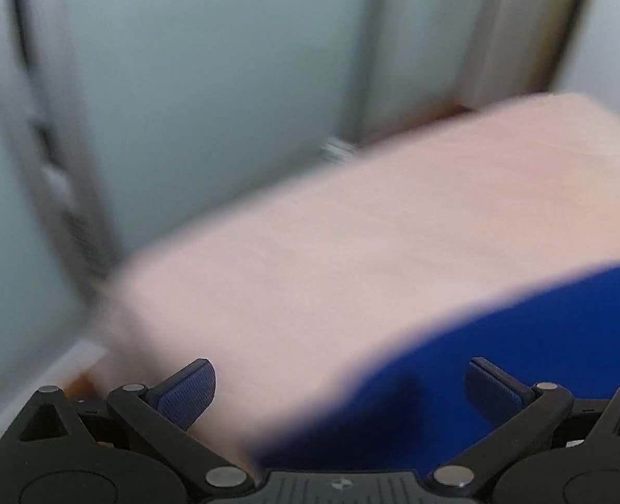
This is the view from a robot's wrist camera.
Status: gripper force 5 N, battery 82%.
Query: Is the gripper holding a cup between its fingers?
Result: No, there is no cup between the gripper's fingers.
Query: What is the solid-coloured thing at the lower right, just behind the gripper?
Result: It looks like a piece of dark blue fabric, though the photo is too blurry to say exactly what it is.
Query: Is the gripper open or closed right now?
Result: The gripper is open, with a wide gap between its two fingers.
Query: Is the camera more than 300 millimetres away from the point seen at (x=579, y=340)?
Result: no
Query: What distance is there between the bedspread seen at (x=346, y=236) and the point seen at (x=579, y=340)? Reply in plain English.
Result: The actual distance between the bedspread seen at (x=346, y=236) and the point seen at (x=579, y=340) is close to 162 millimetres.
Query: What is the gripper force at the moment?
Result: The gripper force is 5 N.
